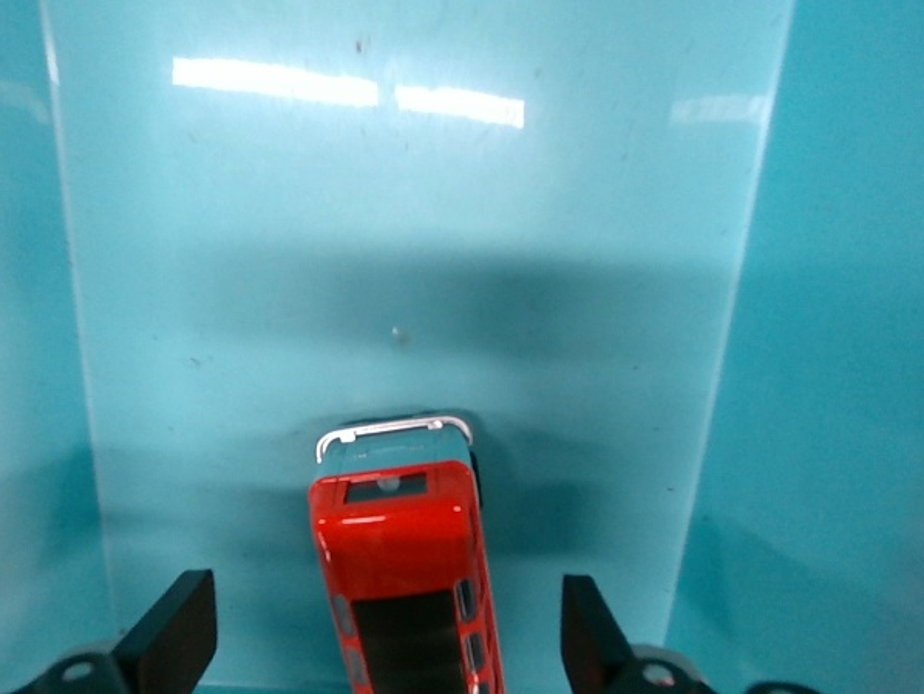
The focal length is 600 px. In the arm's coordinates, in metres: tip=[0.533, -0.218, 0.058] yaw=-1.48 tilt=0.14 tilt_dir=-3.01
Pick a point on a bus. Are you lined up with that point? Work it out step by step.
Bus: pixel (407, 605)
Spot straight below the gripper: (394, 591)
Error right in the image ≈ 0.004 m
Error up in the image ≈ -0.002 m
Image right, in the arm's axes = (cos(yaw), sin(yaw)) = (cos(-1.48), sin(-1.48)) = (0.091, -0.996)
Image up, in the arm's axes = (-sin(yaw), cos(yaw)) = (0.996, 0.091)
Move = error right * image right + error up * image up = 0.004 * (0.091, -0.996) + (-0.002) * (0.996, 0.091) = (-0.002, -0.004) m
New position = tip + move = (0.533, -0.218) + (-0.002, -0.004) = (0.531, -0.222) m
Length of the move = sqrt((-0.002)^2 + (-0.004)^2) = 0.004 m
Lined up (within 0.02 m)? 0.004 < 0.02, so yes
